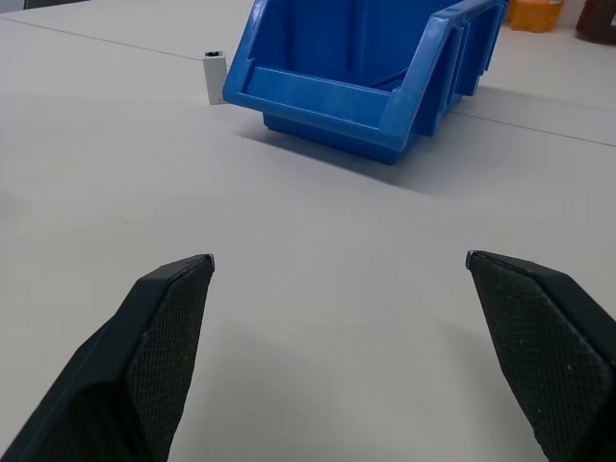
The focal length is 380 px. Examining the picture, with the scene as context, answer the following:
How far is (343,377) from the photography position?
115 mm

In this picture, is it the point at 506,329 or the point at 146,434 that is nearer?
the point at 146,434

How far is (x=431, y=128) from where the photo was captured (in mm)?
225

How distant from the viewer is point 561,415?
65mm

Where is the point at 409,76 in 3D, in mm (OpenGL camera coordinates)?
(53, 79, -190)

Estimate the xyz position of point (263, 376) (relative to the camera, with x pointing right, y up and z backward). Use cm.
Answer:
(-1.1, -4.0, -10.6)

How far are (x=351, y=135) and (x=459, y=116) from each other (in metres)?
0.123

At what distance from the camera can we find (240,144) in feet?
0.819

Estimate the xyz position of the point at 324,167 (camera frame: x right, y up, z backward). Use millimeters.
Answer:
(13, 39, -226)

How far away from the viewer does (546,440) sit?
69 millimetres

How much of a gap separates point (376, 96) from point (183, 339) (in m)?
0.162

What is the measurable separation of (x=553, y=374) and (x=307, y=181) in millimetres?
163

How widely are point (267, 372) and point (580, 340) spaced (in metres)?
0.075

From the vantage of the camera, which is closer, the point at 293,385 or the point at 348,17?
the point at 293,385

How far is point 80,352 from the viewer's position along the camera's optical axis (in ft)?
0.201

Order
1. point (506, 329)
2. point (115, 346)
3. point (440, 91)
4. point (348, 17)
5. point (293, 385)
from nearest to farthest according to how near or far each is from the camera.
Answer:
1. point (115, 346)
2. point (506, 329)
3. point (293, 385)
4. point (440, 91)
5. point (348, 17)

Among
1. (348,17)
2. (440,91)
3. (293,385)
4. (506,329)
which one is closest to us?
(506,329)

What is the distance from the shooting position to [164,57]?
1.303 ft

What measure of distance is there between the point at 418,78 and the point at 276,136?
0.104m

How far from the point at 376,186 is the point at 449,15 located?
0.305 ft

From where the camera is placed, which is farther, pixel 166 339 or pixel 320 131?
pixel 320 131

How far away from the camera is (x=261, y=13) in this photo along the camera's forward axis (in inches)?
9.04

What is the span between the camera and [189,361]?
0.275 feet
